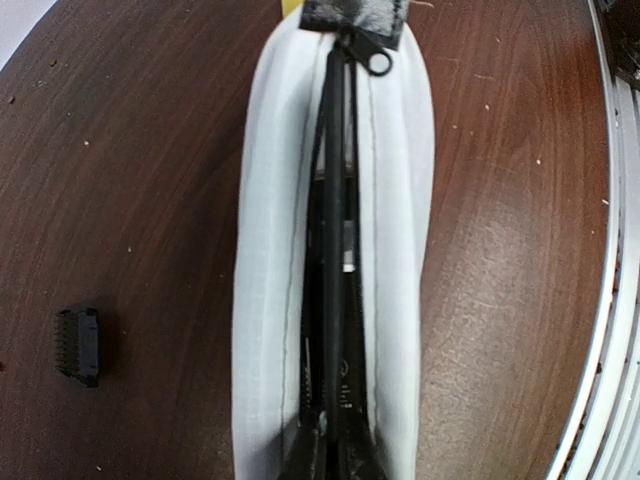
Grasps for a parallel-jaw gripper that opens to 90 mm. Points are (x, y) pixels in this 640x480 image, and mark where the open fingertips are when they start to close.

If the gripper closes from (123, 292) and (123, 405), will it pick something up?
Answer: No

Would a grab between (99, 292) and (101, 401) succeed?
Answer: Yes

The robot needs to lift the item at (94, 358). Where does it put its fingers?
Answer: [[81, 284], [83, 404]]

